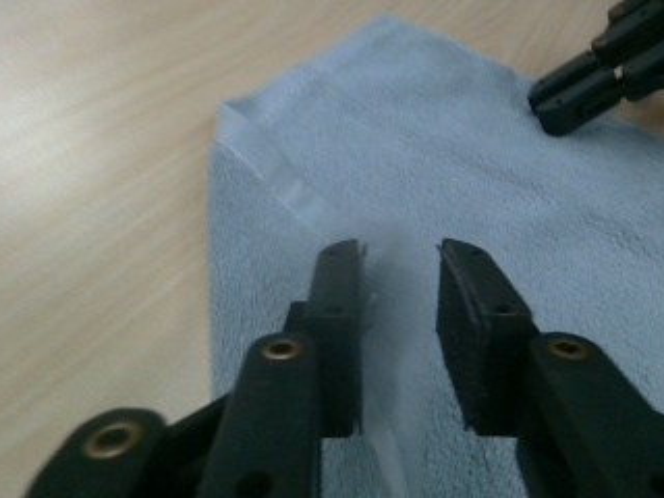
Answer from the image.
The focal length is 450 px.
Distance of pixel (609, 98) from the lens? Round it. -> 23cm.
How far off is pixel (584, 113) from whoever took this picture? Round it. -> 24cm.
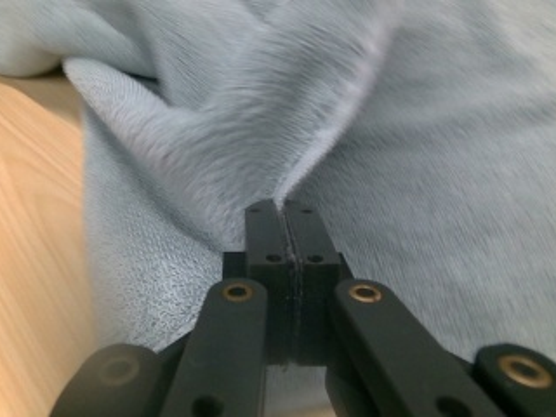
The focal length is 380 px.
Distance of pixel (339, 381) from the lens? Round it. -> 7cm.
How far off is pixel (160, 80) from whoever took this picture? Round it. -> 20cm.
